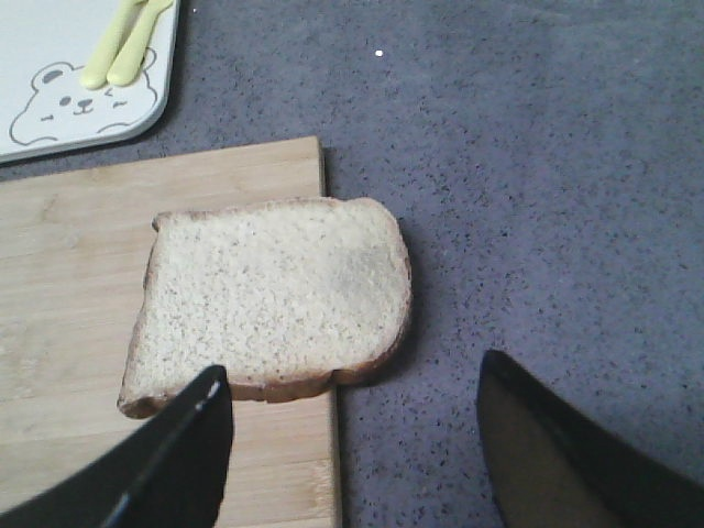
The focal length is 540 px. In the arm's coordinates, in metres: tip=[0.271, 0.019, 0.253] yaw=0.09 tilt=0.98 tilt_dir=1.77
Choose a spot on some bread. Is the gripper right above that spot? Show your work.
Bread: pixel (287, 292)
Going straight down, the gripper lands at: (420, 518)
Offset right in the image ≈ -0.054 m
Offset up in the image ≈ 0.098 m
Image right, in the arm's axes = (cos(yaw), sin(yaw)) = (cos(0.09), sin(0.09)) = (0.996, 0.090)
Image up, in the arm's axes = (-sin(yaw), cos(yaw)) = (-0.090, 0.996)
Move = offset right * image right + offset up * image up = -0.054 * (0.996, 0.090) + 0.098 * (-0.090, 0.996) = (-0.063, 0.093) m
New position = tip + move = (0.271, 0.019) + (-0.063, 0.093) = (0.208, 0.112) m
Length of the move = sqrt((-0.063)^2 + 0.093^2) = 0.112 m
Lined up (within 0.02 m)? 0.112 >= 0.02, so no
